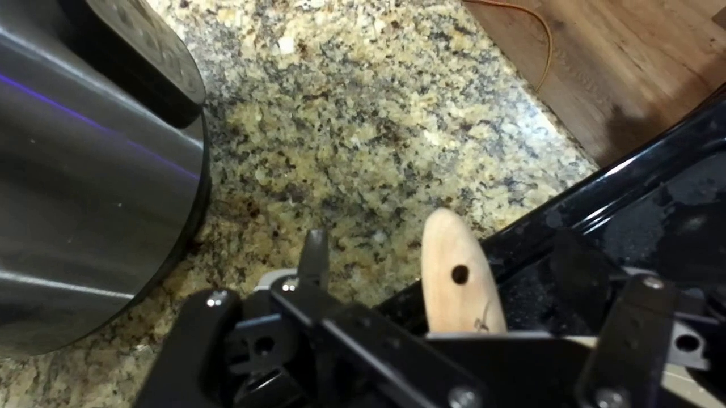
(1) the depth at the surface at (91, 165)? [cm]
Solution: Roughly 18.4 cm from the viewpoint.
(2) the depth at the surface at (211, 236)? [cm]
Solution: Roughly 29.5 cm from the viewpoint.
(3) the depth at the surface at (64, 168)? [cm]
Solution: Roughly 17.2 cm from the viewpoint.
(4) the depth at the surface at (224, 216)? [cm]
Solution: Roughly 29.8 cm from the viewpoint.
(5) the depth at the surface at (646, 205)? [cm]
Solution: Roughly 20.7 cm from the viewpoint.
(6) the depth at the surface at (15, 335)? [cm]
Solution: Roughly 21.3 cm from the viewpoint.
